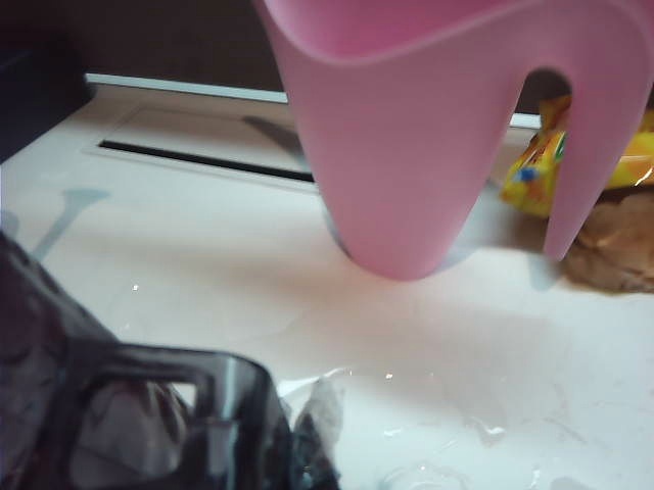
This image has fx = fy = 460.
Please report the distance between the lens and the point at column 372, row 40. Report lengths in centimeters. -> 31.6 cm
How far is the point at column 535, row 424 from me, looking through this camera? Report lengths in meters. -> 0.284 m
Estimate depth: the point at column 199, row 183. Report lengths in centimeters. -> 49.7 cm
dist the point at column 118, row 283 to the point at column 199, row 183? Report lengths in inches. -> 5.6 in
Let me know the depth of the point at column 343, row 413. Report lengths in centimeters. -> 30.2 cm
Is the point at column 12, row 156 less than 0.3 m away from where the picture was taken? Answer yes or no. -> no
